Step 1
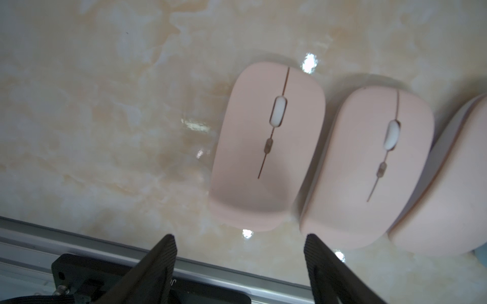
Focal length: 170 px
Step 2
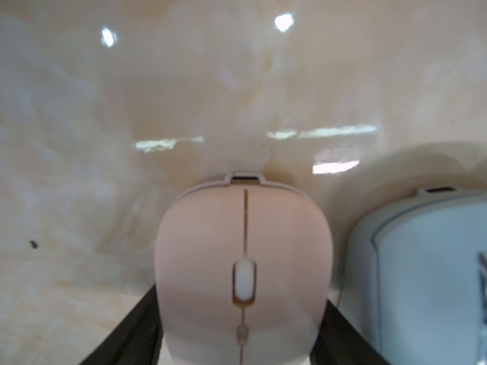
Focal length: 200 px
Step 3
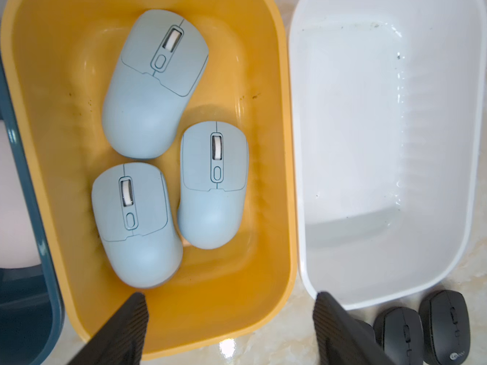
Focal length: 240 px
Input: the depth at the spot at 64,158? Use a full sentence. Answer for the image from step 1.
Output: Along the camera's viewing axis, the spot at 64,158 is 0.136m out.
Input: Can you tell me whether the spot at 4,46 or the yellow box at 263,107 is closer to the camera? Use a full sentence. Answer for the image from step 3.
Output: When the spot at 4,46 and the yellow box at 263,107 are compared by distance to the camera, the closer is the spot at 4,46.
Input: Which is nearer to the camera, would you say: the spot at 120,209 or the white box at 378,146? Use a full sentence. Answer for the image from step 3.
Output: Depth-wise, of the spot at 120,209 and the white box at 378,146, the nearer is the spot at 120,209.
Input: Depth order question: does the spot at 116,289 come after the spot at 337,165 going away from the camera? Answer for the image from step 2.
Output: Yes.
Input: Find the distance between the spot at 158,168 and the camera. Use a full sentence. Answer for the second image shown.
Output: The spot at 158,168 has a depth from the camera of 0.066m.
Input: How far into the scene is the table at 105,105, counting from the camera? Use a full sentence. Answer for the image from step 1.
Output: Looking through the camera, the table at 105,105 is about 0.120m away.
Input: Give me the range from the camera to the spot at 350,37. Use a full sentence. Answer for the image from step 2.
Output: Relative to the camera, the spot at 350,37 sits at a depth of 0.052m.
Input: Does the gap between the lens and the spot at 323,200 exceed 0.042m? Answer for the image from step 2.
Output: Yes.
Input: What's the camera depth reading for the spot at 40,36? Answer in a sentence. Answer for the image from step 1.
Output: The distance from the camera to the spot at 40,36 comes out to 0.109m.
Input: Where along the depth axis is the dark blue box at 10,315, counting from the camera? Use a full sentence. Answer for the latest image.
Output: The dark blue box at 10,315 has a depth from the camera of 0.205m.
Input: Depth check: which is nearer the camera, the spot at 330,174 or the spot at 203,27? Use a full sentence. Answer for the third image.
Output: Checking the spot at 330,174 against the spot at 203,27, the one with less depth is the spot at 203,27.
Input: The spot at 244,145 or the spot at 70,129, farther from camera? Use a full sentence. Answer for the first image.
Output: Comparing the spot at 70,129 and the spot at 244,145, the more distant object is the spot at 70,129.
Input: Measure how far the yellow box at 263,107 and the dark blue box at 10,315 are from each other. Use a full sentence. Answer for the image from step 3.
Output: The straight-line distance between the yellow box at 263,107 and the dark blue box at 10,315 is 0.269m.
